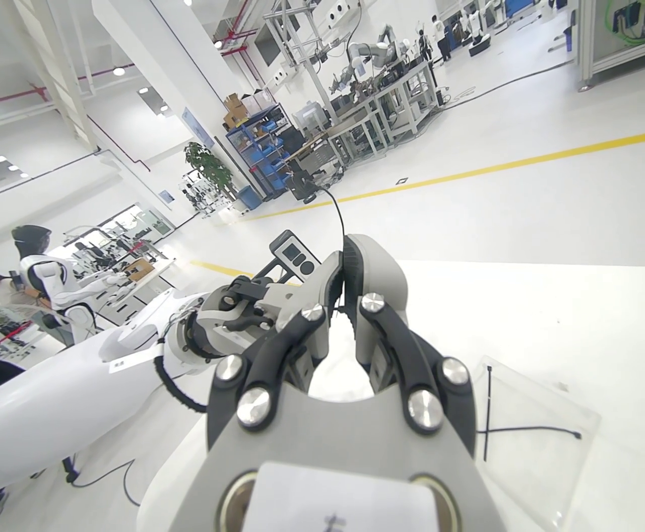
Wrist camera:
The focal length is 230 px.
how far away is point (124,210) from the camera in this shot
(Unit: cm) Depth: 503.1 cm.
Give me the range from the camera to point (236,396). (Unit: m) The depth is 0.064 m.
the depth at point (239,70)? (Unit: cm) Close to 561.3 cm.
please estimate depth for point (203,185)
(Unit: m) Looks like 5.594 m.
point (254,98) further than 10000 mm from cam no
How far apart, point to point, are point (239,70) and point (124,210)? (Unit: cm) Best guess: 432.0 cm.
